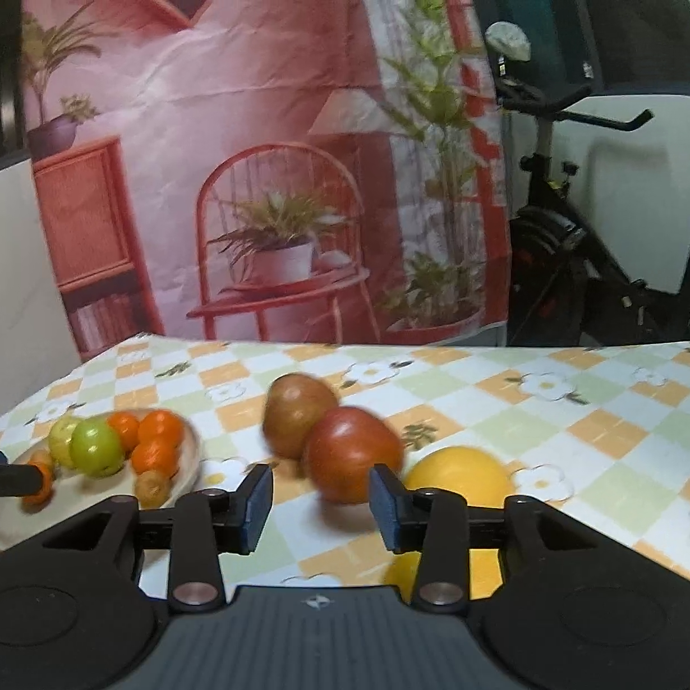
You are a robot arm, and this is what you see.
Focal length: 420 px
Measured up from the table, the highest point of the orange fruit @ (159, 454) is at 3.4 centimeters.
